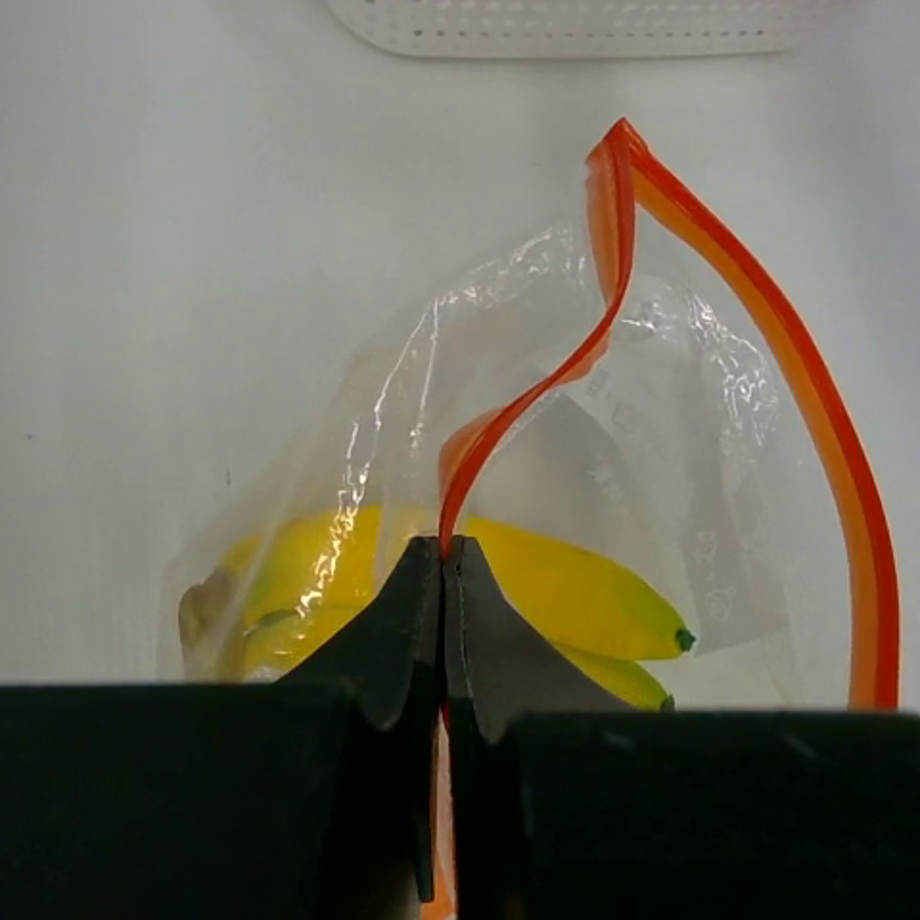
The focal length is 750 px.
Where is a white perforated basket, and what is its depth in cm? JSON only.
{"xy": [405, 27], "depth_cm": 36.3}
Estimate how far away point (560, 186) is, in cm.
39.2
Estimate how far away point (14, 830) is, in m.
0.031
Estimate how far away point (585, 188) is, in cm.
39.1
